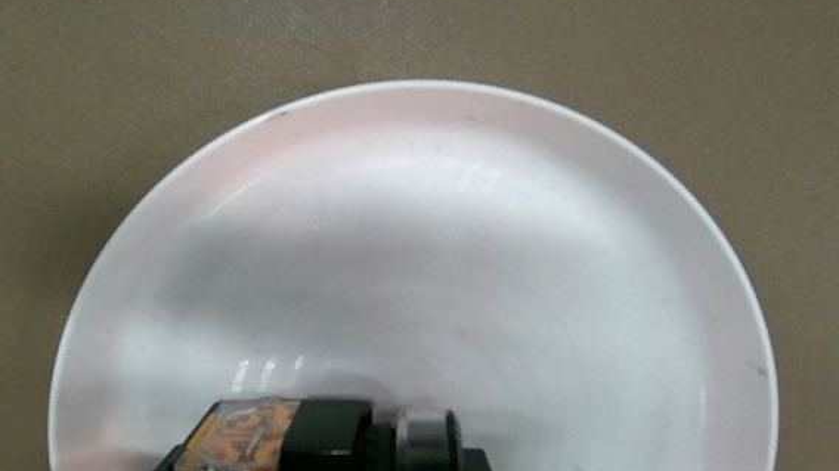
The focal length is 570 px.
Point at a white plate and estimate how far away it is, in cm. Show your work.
Position in the image: (463, 247)
Edges: (87, 279), (772, 358)
Apparent size = √((772 - 87)² + (358 - 279)²) = 690 px
Physical size ≈ 17.2 cm
Depth = focal length × physical size / apparent size = 570 × 17.2 / 690 = 14.2 cm
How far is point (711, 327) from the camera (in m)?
0.150
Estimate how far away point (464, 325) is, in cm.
15.6
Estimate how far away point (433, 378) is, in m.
0.159
